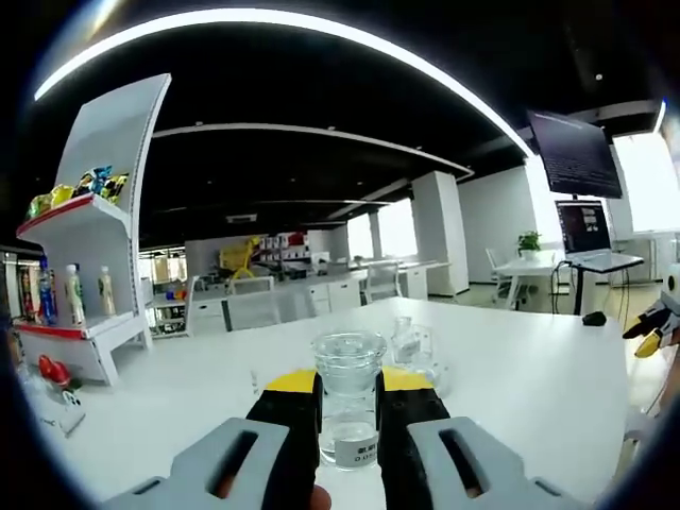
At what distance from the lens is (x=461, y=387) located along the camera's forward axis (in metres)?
0.357

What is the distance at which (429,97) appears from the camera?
6.967 ft

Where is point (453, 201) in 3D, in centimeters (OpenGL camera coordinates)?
(213.1, 116.0, -407.9)

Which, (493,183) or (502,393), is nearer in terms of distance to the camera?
(502,393)

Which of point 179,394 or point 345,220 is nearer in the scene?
point 179,394

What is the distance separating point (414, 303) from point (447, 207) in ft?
11.476

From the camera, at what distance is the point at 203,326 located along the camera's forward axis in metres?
1.868

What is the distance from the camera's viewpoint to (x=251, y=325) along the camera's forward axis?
38.91 inches

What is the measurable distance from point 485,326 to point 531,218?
170.91 inches

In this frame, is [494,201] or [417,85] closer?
[417,85]

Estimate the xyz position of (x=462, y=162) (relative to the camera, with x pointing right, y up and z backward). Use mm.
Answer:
(2311, 1941, -3786)

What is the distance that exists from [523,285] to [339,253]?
4475 millimetres

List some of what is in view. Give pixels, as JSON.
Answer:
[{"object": "clear reagent bottle", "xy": [346, 395]}, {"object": "white table", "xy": [531, 373]}]

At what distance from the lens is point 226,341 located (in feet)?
2.495

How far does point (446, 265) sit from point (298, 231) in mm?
3596

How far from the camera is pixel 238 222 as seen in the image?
541.2 centimetres

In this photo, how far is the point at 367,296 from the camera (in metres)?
2.735

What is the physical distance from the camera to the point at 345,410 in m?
0.093
